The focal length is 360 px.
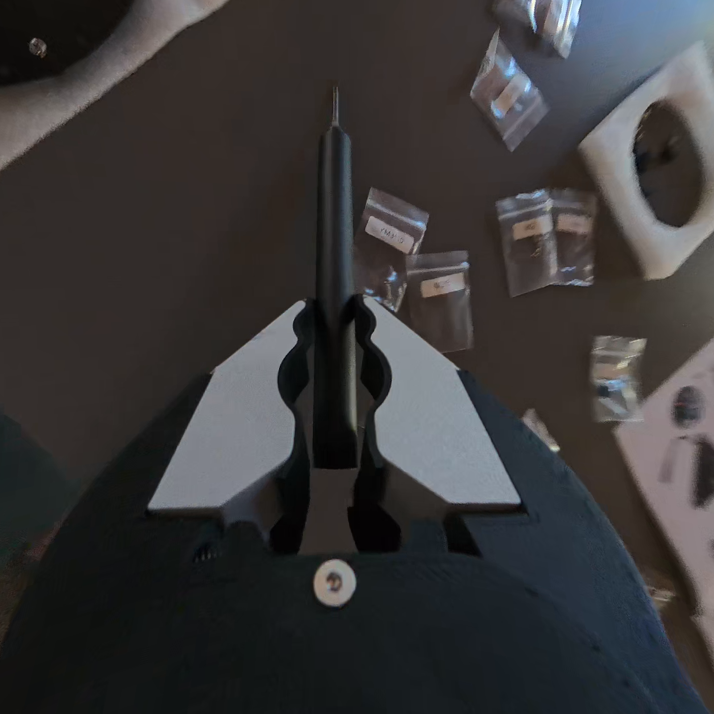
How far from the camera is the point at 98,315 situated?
159 mm

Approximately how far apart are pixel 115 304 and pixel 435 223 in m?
0.176

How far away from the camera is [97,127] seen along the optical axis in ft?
0.487

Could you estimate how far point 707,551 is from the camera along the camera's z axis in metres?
0.322

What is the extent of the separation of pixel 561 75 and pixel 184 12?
0.752 feet

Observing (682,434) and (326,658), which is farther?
(682,434)

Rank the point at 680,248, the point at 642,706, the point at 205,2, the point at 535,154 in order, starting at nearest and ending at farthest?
the point at 642,706
the point at 205,2
the point at 535,154
the point at 680,248

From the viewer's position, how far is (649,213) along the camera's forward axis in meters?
0.252

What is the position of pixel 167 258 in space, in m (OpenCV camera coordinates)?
(-0.092, -0.048, 0.166)

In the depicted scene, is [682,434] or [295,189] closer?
[295,189]

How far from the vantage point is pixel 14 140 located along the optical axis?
138mm

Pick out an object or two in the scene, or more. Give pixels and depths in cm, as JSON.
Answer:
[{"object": "dark tabletop", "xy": [144, 229], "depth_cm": 16.1}, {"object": "white foam square", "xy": [672, 165], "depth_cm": 27.1}, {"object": "slim black pen-shaped screwdriver", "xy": [334, 276], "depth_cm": 14.4}]

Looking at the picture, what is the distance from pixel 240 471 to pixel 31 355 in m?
0.149

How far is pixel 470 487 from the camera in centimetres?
7.0

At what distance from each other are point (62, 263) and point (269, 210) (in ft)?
0.318

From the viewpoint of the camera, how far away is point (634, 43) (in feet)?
0.809

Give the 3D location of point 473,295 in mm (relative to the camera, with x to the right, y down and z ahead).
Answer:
(72, -40, 227)

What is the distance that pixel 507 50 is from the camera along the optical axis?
0.214 meters
